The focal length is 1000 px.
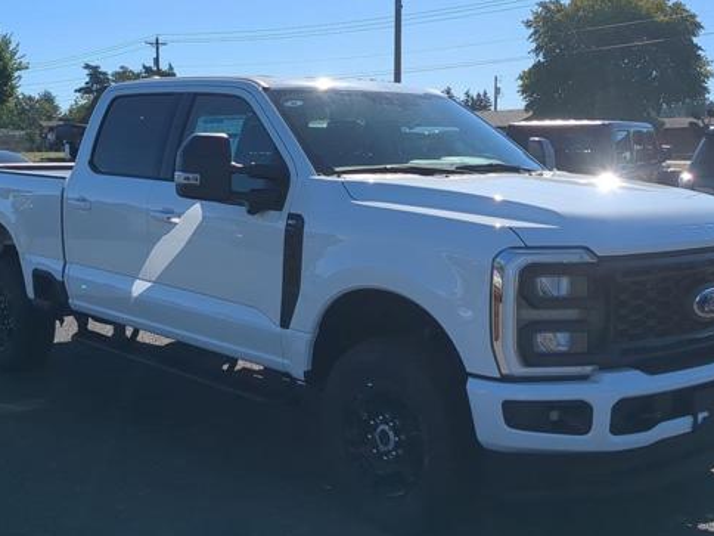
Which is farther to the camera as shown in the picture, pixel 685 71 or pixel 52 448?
pixel 685 71

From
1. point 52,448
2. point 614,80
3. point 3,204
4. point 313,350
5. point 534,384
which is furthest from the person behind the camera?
point 614,80

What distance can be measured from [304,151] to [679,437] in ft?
7.39

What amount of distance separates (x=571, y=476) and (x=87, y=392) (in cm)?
410

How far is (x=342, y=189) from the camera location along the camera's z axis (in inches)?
189

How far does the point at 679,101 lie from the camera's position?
5894 centimetres

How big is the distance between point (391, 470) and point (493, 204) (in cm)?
128

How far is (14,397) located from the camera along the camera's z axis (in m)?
7.01

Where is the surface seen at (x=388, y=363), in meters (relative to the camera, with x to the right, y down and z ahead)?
(0.14, 0.42, 4.45)

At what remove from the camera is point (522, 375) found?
4040 millimetres

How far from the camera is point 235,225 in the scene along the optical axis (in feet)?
17.2

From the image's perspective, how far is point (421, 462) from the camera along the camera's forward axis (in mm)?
4411

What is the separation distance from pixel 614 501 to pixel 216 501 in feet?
6.54

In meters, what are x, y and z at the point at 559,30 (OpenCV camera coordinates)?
(11.91, -13.94, 58.61)

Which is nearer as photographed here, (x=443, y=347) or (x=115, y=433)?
(x=443, y=347)

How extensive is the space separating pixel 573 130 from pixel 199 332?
1206cm

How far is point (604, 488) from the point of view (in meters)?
4.21

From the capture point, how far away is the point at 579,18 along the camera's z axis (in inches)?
2312

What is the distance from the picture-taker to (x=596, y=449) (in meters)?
4.01

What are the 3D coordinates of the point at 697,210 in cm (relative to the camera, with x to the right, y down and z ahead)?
(156, -26, 460)

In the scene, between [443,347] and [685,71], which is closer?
[443,347]

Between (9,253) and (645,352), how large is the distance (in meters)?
5.15

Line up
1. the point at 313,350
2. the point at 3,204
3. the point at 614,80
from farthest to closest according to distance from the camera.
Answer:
the point at 614,80 > the point at 3,204 > the point at 313,350
